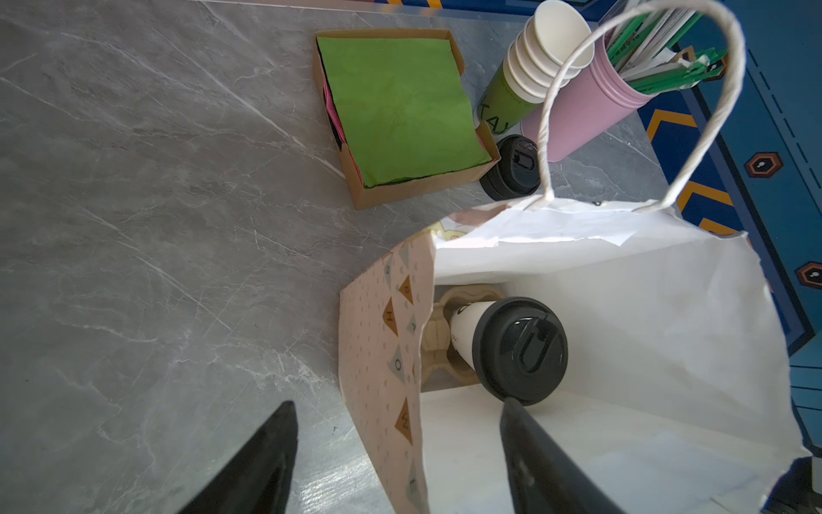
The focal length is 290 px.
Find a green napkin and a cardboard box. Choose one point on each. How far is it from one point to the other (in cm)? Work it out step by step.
Green napkin: pixel (400, 100), depth ≈ 38.9 cm
Cardboard box: pixel (386, 193), depth ≈ 36.7 cm
Gap in the image plane ≈ 12.3 cm
Depth gap = 38.9 − 36.7 = 2.2 cm
Straight-line distance = √(gap in the image plane² + depth gap²) = √(12.3² + 2.2²) = 12.5 cm
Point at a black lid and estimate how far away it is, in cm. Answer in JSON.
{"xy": [512, 179], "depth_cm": 41.6}
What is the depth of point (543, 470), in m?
0.07
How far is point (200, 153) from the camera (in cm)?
34.3
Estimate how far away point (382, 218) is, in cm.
39.3
